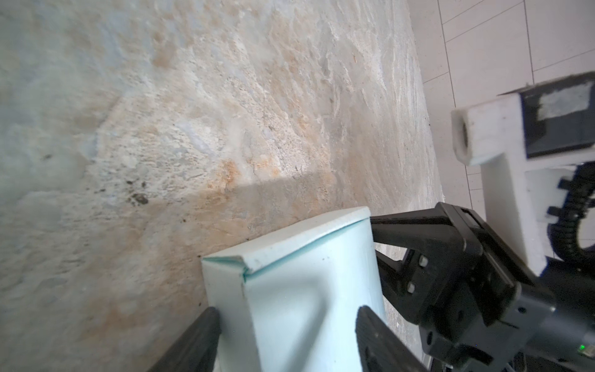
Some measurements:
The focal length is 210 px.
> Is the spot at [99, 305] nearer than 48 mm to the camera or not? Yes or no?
no
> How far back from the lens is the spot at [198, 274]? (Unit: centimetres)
10 cm
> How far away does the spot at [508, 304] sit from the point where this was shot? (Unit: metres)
0.10 m
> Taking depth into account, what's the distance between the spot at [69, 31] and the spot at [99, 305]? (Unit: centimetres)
10 cm
